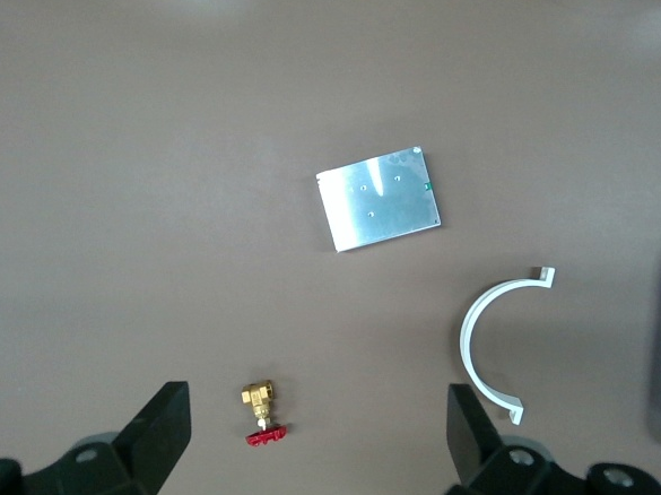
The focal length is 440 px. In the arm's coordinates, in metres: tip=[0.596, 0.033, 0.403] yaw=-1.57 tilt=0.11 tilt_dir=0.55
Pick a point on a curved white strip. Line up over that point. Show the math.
Curved white strip: pixel (544, 281)
Where the gripper would land: (358, 292)
Gap right in the image ≈ 0.228 m
Gap up in the image ≈ 0.012 m
Image right, in the arm's axes = (cos(yaw), sin(yaw)) = (cos(-1.57), sin(-1.57)) = (0.001, -1.000)
Image up, in the arm's axes = (-sin(yaw), cos(yaw)) = (1.000, 0.001)
Move = gap right * image right + gap up * image up = 0.228 * (0.001, -1.000) + 0.012 * (1.000, 0.001) = (0.012, -0.228) m
New position = tip + move = (0.596, 0.033) + (0.012, -0.228) = (0.608, -0.195) m
Distance to move = sqrt(0.012^2 + (-0.228)^2) = 0.228 m
Lined up before the move (within 0.02 m)? 0.228 >= 0.02, so no
